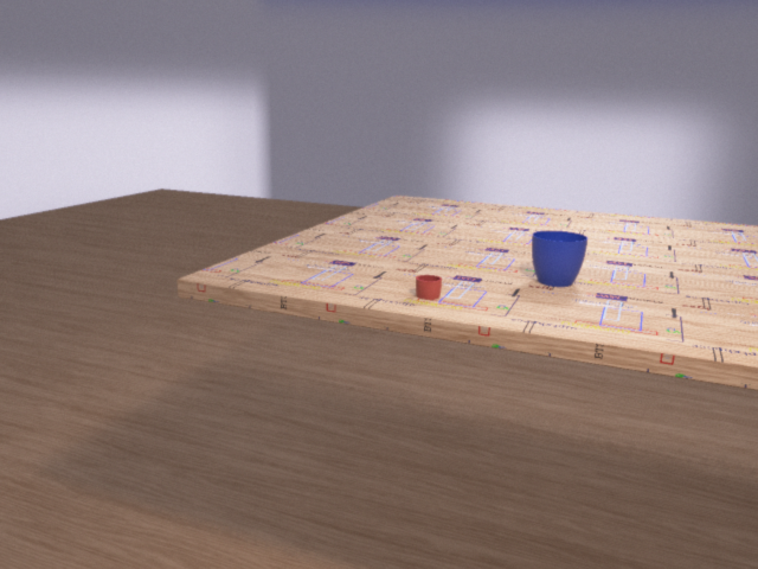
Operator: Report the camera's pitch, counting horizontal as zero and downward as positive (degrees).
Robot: 16°
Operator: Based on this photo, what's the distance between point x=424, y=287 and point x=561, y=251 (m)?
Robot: 0.22 m
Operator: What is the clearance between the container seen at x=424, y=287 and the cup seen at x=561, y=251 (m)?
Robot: 0.16 m
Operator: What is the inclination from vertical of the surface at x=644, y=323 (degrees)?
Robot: 90°
